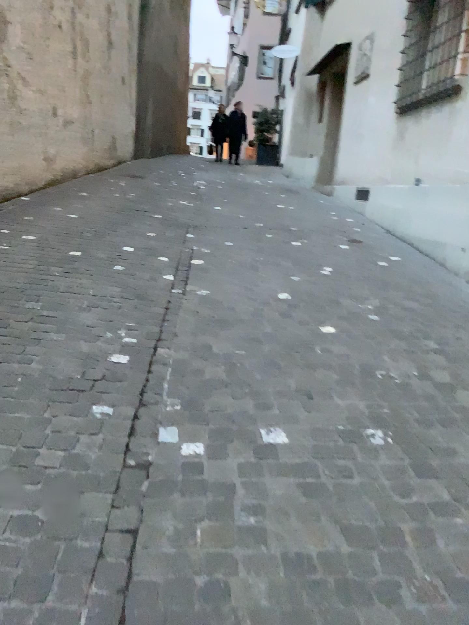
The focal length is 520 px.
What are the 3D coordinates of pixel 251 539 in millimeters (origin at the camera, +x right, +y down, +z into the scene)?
(56, 724, 1598)

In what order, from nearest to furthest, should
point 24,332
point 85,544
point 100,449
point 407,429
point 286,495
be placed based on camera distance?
1. point 85,544
2. point 286,495
3. point 100,449
4. point 407,429
5. point 24,332

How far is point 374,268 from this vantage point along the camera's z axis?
470 cm

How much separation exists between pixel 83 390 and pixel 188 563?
42.6 inches

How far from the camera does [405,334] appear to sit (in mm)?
3264

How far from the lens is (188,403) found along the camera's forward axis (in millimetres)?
2359

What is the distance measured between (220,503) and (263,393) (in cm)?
79

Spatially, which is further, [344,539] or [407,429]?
[407,429]

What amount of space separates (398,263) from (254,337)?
2405 mm

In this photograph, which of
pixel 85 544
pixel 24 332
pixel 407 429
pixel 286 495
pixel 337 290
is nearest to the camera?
pixel 85 544

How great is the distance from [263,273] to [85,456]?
8.80 feet

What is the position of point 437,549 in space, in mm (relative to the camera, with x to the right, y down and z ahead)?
(633, 758, 1606)

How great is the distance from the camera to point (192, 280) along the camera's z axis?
4.03 m

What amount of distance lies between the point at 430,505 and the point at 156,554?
0.95 meters

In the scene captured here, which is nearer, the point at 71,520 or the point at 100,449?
the point at 71,520

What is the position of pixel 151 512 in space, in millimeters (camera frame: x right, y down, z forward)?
(-268, 676, 1685)

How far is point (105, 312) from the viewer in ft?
10.7

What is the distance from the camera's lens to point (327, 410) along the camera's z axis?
92.4 inches

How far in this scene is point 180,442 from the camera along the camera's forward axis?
2070mm

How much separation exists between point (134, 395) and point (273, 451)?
72 cm

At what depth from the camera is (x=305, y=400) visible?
2420 millimetres

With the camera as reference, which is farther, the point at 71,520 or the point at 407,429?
the point at 407,429

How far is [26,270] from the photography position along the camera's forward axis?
382 cm
